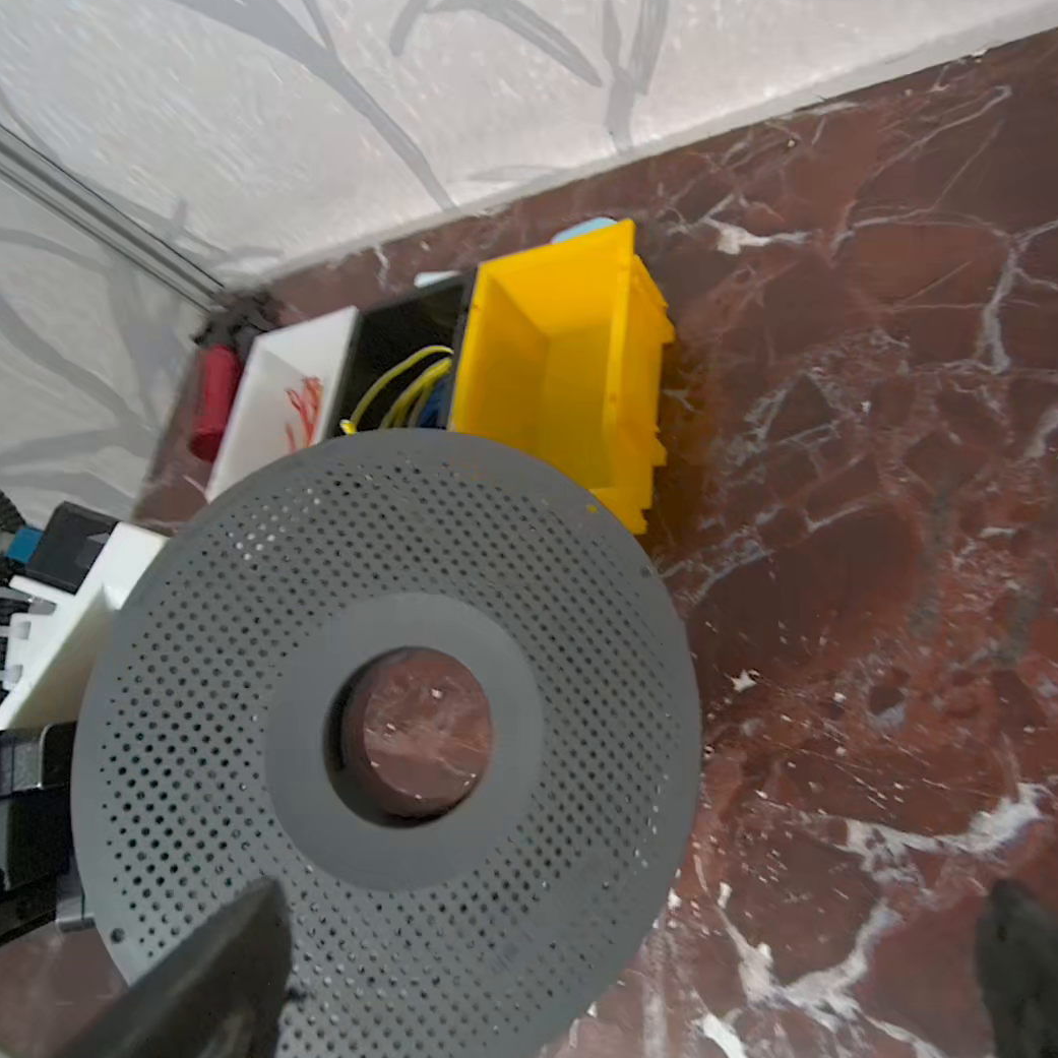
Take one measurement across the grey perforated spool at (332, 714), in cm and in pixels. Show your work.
Real span ≈ 19.5 cm
Edge pixels: (148, 572), (636, 950)
Span in pixels = sqrt((636 - 148)^2 + (950 - 572)^2) = 617 px
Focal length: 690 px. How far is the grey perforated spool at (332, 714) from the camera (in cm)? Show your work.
Depth = focal length * real span / span in pixels = 690 * 19.5 / 617 = 21.8 cm
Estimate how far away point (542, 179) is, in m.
0.625
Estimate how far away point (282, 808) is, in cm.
21.8
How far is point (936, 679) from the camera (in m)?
0.338
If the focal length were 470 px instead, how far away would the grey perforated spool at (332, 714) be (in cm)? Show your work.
Depth = focal length * real span / span in pixels = 470 * 19.5 / 617 = 14.9 cm
